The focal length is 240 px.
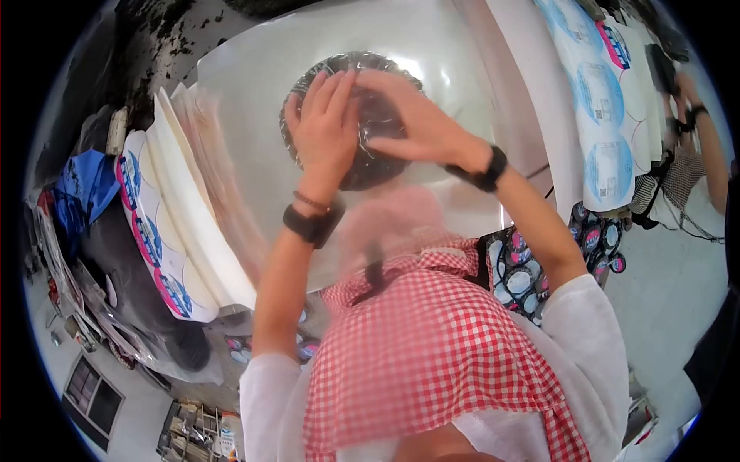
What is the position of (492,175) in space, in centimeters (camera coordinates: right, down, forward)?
(12.7, -6.8, 24.5)

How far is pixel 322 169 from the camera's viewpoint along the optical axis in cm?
26.8

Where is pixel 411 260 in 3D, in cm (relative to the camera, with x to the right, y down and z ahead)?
(4.6, 4.0, 35.9)

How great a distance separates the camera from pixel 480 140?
0.247 meters

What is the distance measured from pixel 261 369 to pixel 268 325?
61 millimetres

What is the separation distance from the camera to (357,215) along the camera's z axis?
1.661ft

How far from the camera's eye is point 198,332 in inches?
20.86

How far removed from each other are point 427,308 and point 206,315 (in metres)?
0.483

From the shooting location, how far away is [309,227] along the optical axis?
277 mm

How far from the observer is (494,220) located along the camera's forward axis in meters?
0.434

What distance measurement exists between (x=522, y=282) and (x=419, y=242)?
3.815 feet

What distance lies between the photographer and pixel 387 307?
227 mm

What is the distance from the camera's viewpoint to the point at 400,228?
0.445 meters

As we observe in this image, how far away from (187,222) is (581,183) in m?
0.833

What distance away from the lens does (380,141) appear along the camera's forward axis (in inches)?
10.02

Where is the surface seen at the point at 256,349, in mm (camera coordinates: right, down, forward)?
(-161, 149, 250)
